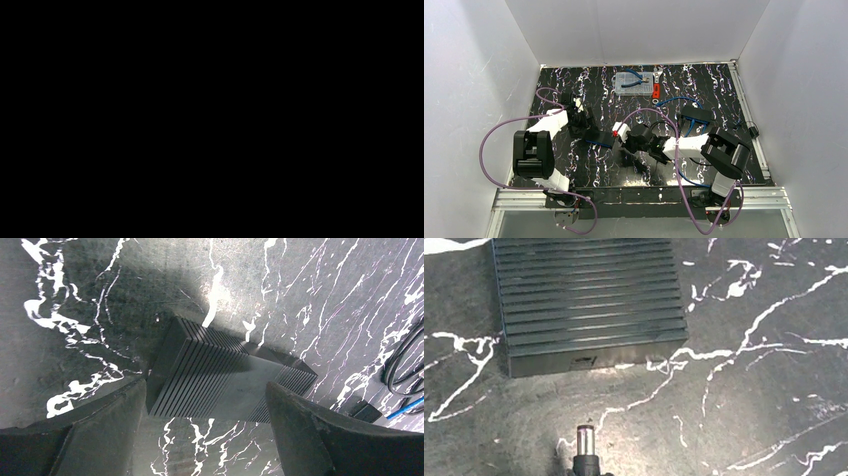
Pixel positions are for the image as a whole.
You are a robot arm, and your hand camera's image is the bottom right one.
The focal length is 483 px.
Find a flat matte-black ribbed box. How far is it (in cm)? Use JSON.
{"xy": [589, 284], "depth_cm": 17.2}
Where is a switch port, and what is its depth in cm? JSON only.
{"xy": [583, 361], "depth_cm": 18.3}
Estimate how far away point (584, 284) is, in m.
0.172
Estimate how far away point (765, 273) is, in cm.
21.1
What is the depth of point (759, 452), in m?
0.200
